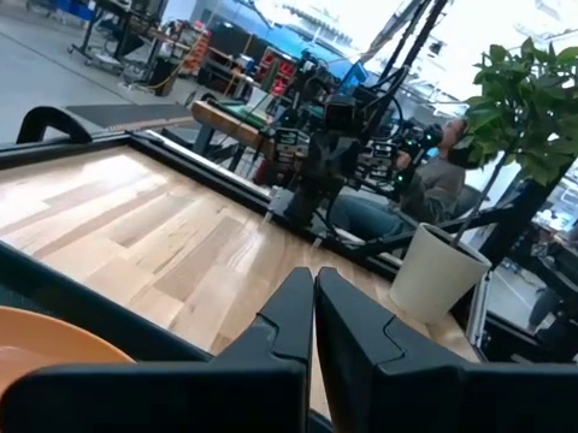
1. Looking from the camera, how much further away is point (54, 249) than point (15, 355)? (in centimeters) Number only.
13.8
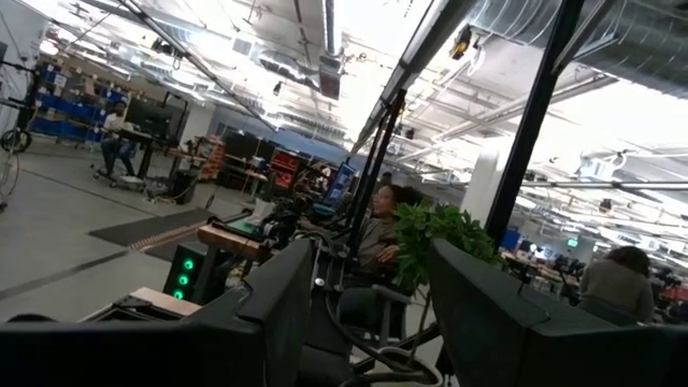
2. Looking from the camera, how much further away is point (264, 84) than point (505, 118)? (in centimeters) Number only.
128.8
